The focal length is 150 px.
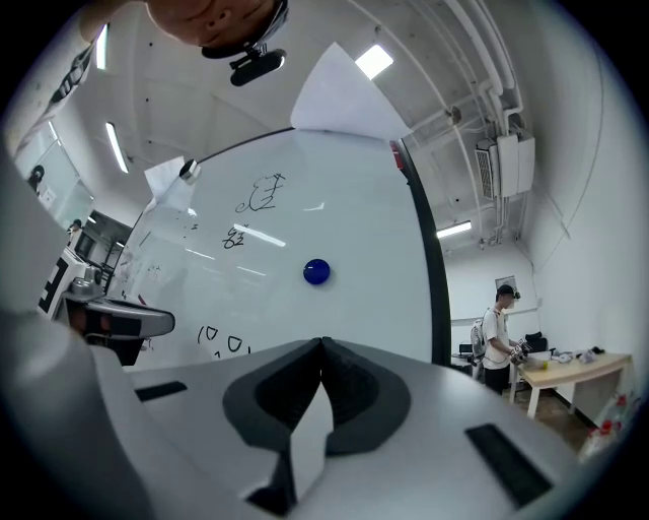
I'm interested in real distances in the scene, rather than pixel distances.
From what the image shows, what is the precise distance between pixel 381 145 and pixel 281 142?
27.1 cm

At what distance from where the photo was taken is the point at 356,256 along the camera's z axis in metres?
0.17

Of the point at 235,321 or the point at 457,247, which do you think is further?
the point at 457,247

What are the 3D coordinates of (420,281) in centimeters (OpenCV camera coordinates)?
(10.1, 2.1, 14.4)

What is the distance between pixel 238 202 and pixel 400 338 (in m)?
0.33

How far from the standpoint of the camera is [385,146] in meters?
0.26

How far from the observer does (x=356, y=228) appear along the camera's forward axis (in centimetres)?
18.7

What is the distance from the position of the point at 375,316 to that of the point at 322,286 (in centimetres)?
6.2

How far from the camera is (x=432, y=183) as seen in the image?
205.9 centimetres

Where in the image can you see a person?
[498,334]

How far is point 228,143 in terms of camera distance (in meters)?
2.15

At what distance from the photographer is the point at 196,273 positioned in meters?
0.21

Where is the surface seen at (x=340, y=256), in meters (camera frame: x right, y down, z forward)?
(0.019, -0.006, 0.175)

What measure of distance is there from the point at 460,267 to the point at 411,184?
13.198 feet

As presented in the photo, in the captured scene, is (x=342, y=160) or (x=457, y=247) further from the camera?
(x=457, y=247)

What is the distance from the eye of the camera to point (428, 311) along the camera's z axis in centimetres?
13.0

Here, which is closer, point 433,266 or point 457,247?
point 433,266

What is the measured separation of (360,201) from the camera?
0.671ft

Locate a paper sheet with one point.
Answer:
[345,95]

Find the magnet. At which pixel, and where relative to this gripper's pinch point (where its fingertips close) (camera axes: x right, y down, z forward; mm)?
(316, 271), offset (0, -42, 57)
